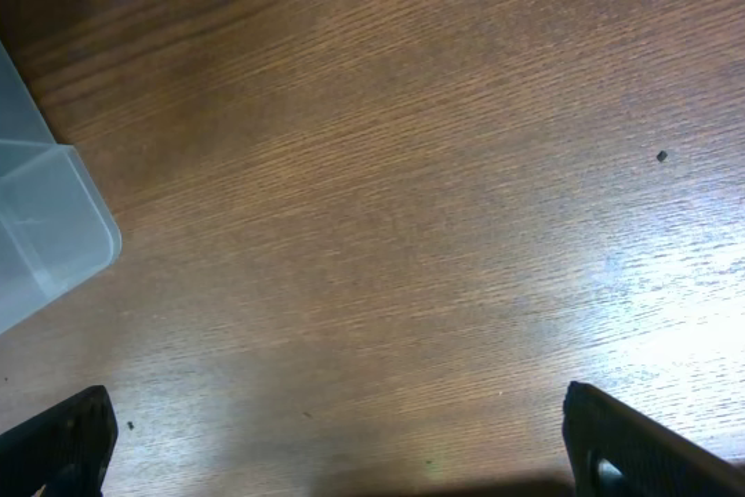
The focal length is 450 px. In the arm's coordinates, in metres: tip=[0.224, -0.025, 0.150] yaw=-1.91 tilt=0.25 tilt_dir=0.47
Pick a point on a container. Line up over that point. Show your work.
Container: pixel (6, 234)
Where the gripper would land: (382, 237)
Error right in the picture ≈ -0.245 m
Error up in the picture ≈ -0.009 m
Picture right, in the arm's axes = (cos(yaw), sin(yaw)) = (cos(-1.91), sin(-1.91)) = (-0.333, -0.943)
Picture up, in the arm's axes = (-sin(yaw), cos(yaw)) = (0.943, -0.333)
Move = error right · picture right + error up · picture up = -0.245 · (-0.333, -0.943) + (-0.009) · (0.943, -0.333) = (0.073, 0.234) m
Target = tip + move = (0.224, -0.025) + (0.073, 0.234) = (0.297, 0.209) m
Distance to move = √(0.073² + 0.234²) = 0.245 m
Lined up to begin with (within 0.02 m)? 0.245 ≥ 0.02, so no
